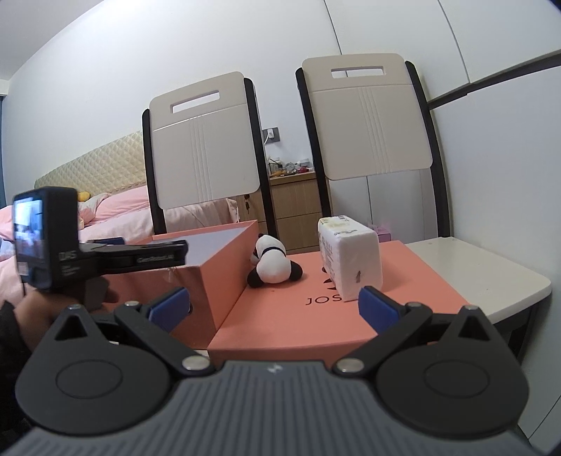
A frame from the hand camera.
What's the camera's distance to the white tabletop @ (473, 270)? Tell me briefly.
The camera is 36.5 centimeters from the white tabletop @ (473, 270).
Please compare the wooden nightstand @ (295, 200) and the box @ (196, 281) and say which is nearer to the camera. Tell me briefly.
Going with the box.
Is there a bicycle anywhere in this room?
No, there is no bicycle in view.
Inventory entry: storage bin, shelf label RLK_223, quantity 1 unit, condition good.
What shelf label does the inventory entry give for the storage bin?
The shelf label is RLK_223.
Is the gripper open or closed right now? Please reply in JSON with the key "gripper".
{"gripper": "open"}
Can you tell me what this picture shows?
A black gripper faces a flat orange-pink surface holding a panda plush and a white box, with an open box beside it and a bed and wooden drawers in the background.
